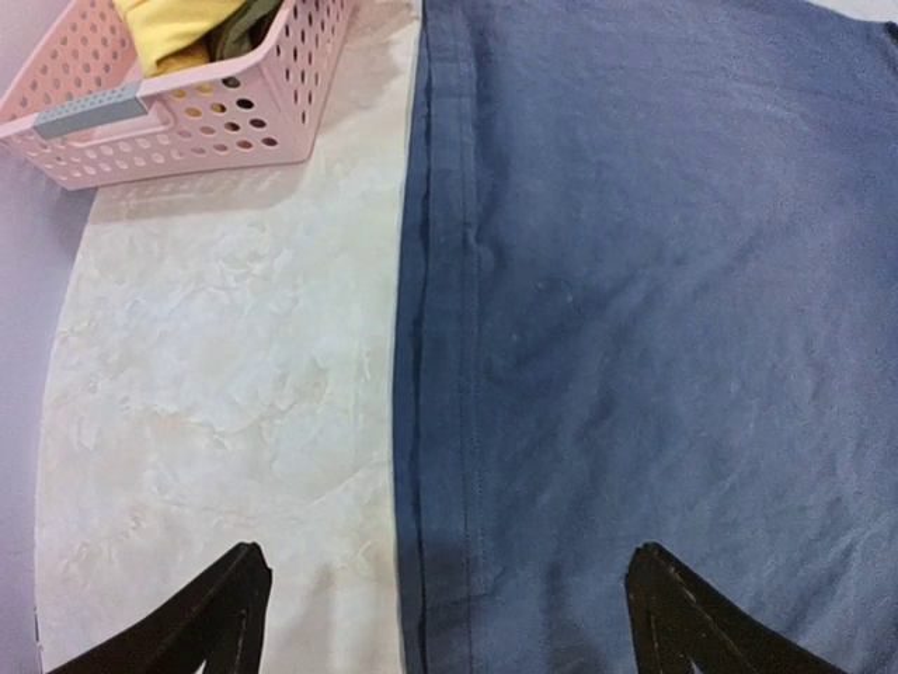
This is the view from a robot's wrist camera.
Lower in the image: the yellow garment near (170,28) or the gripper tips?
In the image, the gripper tips appear lower than the yellow garment near (170,28).
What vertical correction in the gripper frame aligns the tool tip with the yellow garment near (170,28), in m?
Move 0.14 m up.
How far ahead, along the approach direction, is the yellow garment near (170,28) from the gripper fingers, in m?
That'd be 0.13 m.
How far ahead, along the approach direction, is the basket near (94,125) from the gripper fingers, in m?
That'd be 0.14 m.
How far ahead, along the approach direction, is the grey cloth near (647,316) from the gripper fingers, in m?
That'd be 0.12 m.
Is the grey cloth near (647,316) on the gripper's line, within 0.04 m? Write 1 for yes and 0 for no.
0
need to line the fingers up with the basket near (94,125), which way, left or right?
Should be left.
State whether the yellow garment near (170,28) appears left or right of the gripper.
Left, I think.
